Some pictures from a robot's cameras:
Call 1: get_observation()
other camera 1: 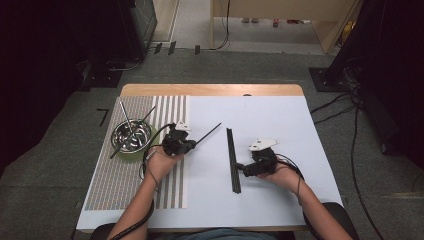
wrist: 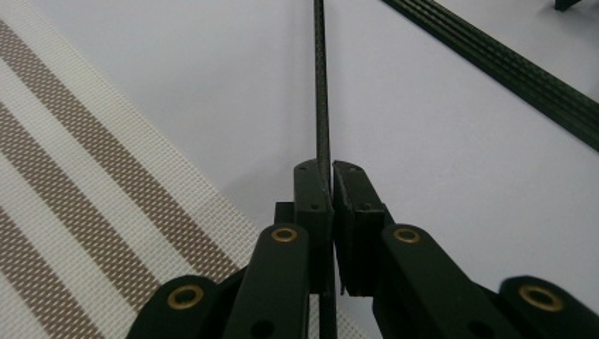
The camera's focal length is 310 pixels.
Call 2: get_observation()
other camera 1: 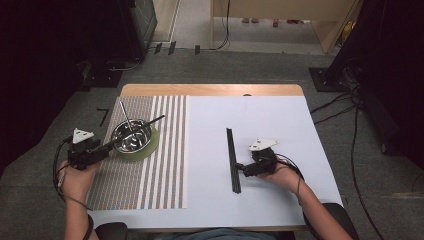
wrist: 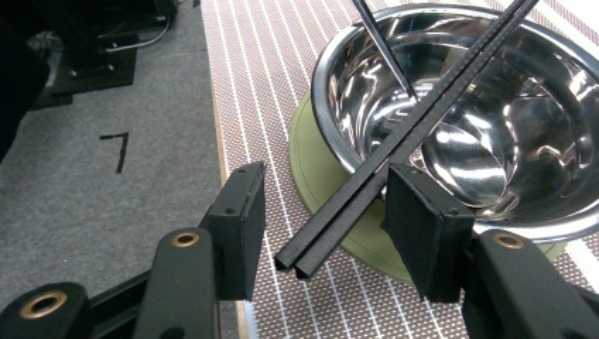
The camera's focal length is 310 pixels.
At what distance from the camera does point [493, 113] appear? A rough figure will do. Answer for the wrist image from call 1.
About 153 millimetres.

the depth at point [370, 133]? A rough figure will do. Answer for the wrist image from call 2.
About 178 millimetres.

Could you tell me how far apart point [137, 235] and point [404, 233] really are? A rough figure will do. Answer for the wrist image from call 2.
About 932 millimetres.

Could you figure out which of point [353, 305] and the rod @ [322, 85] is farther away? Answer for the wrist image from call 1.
The rod @ [322, 85].

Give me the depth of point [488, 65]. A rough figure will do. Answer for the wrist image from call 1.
About 160 millimetres.

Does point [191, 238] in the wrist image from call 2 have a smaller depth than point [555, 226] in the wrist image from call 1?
Yes.

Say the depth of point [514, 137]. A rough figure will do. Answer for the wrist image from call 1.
About 149 millimetres.

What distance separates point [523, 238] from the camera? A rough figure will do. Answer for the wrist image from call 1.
About 130 millimetres.

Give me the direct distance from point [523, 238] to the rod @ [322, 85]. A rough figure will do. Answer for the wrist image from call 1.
About 109 millimetres.

